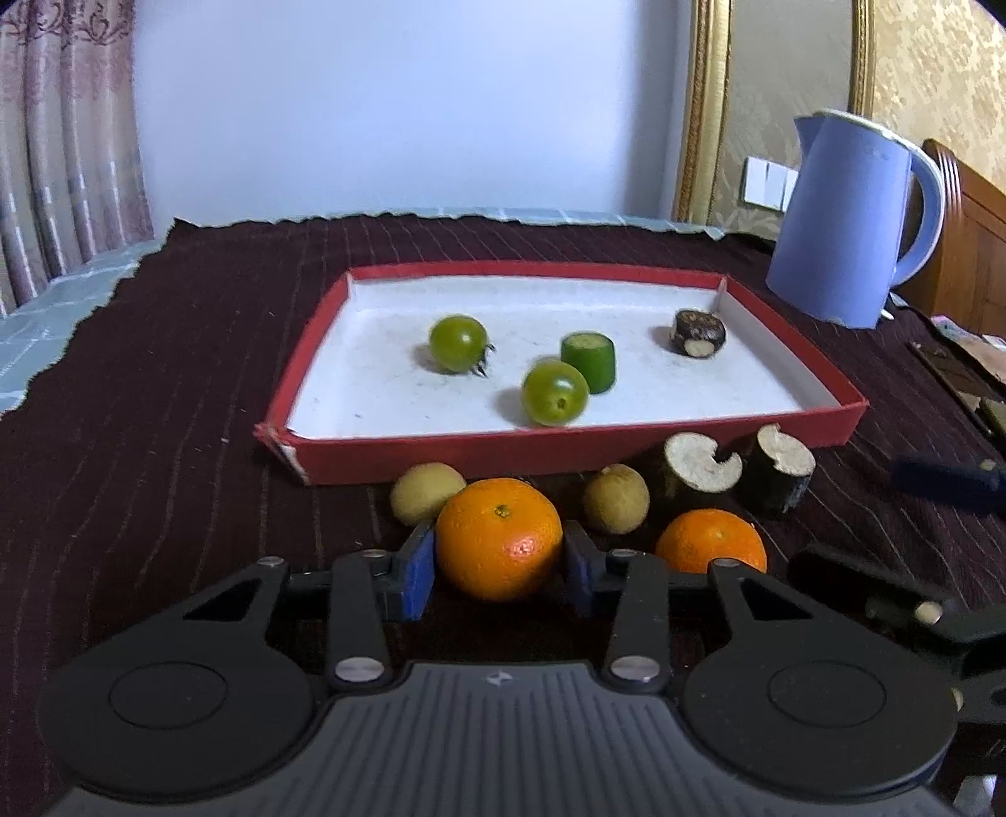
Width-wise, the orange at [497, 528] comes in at 1.5 inches.
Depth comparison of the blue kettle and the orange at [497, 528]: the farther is the blue kettle.
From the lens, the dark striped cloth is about 7.2 inches away.
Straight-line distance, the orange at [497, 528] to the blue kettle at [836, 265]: 18.2 inches.
